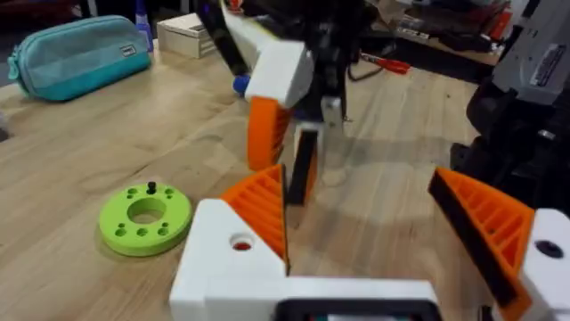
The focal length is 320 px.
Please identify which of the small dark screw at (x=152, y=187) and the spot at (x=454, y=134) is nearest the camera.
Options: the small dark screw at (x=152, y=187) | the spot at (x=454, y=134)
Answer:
the small dark screw at (x=152, y=187)
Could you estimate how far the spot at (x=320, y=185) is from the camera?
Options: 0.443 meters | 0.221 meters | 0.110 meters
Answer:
0.443 meters
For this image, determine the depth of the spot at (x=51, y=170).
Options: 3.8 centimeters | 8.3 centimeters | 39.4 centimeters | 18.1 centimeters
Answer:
39.4 centimeters
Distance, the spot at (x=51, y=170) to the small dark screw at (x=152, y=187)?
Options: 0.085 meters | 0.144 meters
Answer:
0.144 meters
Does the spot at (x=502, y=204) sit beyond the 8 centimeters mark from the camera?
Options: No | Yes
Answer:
Yes
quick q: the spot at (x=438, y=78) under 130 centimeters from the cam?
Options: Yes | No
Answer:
Yes
